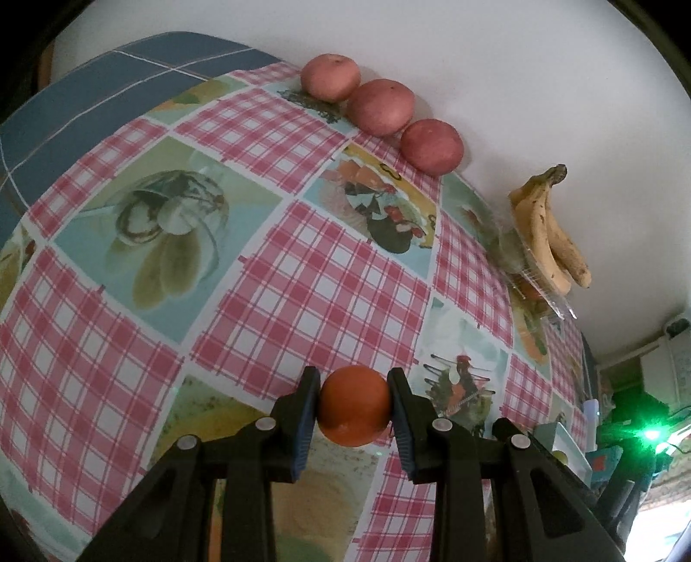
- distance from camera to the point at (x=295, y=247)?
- 6.3 in from the camera.
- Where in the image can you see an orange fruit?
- (x=354, y=407)
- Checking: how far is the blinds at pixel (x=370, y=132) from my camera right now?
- The camera can't see the blinds from here.
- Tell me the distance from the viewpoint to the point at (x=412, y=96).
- Roughly 9.3 in.
